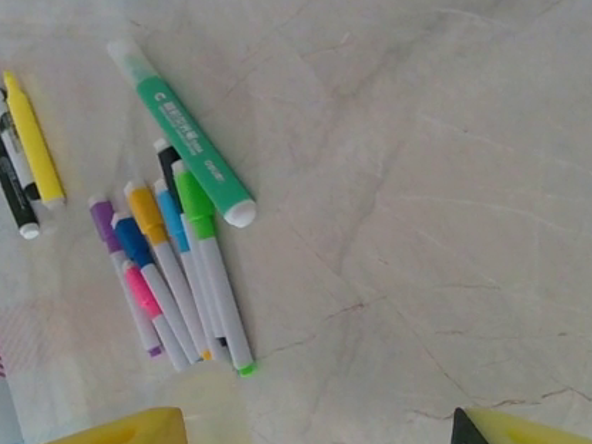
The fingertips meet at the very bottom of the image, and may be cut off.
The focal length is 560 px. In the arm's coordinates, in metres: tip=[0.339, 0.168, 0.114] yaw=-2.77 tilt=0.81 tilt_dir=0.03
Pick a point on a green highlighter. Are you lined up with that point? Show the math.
Green highlighter: at (198, 208)
Where the gripper would land if lowered vertically: (566, 287)
Offset right in the image ≈ -0.178 m
Offset up in the image ≈ 0.004 m
Image right, in the arm's axes = (cos(yaw), sin(yaw)) = (cos(-2.77), sin(-2.77)) = (-0.932, -0.363)
Image up, in the arm's axes = (-sin(yaw), cos(yaw)) = (0.363, -0.932)
Move = offset right × image right + offset up × image up = -0.178 × (-0.932, -0.363) + 0.004 × (0.363, -0.932) = (0.167, 0.061) m
Goal = tip + move = (0.339, 0.168) + (0.167, 0.061) = (0.506, 0.229) m
Distance to move = √(0.167² + 0.061²) = 0.178 m
Lined up (within 0.02 m)? 0.178 ≥ 0.02, so no
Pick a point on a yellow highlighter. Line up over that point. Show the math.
Yellow highlighter: at (22, 108)
Where the gripper would land if lowered vertically: (566, 287)
Offset right in the image ≈ -0.416 m
Offset up in the image ≈ 0.055 m
Image right, in the arm's axes = (cos(yaw), sin(yaw)) = (cos(-2.77), sin(-2.77)) = (-0.932, -0.363)
Image up, in the arm's axes = (-sin(yaw), cos(yaw)) = (0.363, -0.932)
Move = offset right × image right + offset up × image up = -0.416 × (-0.932, -0.363) + 0.055 × (0.363, -0.932) = (0.408, 0.100) m
Goal = tip + move = (0.339, 0.168) + (0.408, 0.100) = (0.747, 0.268) m
Distance to move = √(0.408² + 0.100²) = 0.420 m
Lined up before the move (within 0.02 m)? 0.420 ≥ 0.02, so no
